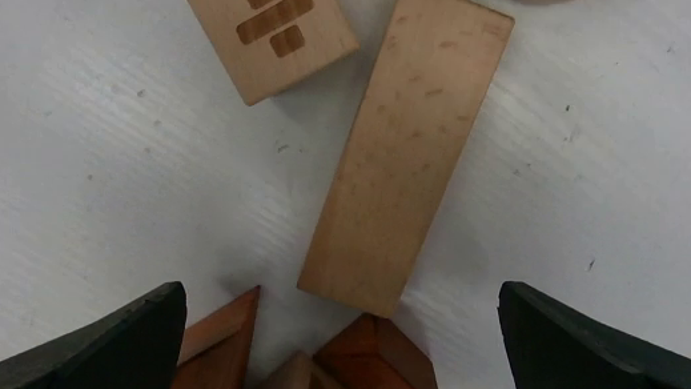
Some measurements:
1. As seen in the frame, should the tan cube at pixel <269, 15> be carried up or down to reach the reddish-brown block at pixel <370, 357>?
Down.
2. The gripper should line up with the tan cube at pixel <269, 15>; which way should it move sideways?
Left.
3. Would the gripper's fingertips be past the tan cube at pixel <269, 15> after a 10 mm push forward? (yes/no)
No.
